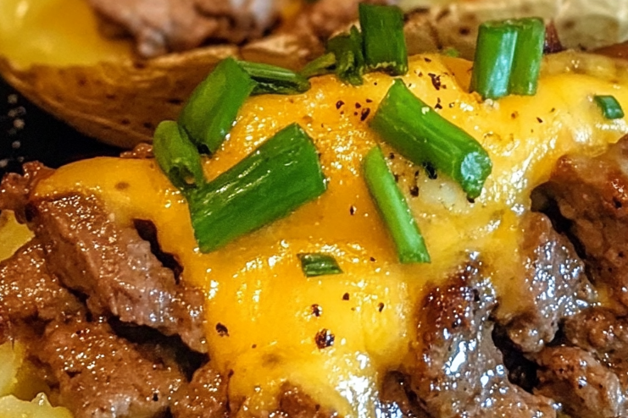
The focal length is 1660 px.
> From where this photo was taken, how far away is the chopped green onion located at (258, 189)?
around 23.0 cm
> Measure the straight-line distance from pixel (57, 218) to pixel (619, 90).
around 8.5 cm
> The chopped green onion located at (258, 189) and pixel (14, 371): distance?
around 4.6 cm
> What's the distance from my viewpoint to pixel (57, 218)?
around 23.4 cm
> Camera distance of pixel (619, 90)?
around 24.8 cm
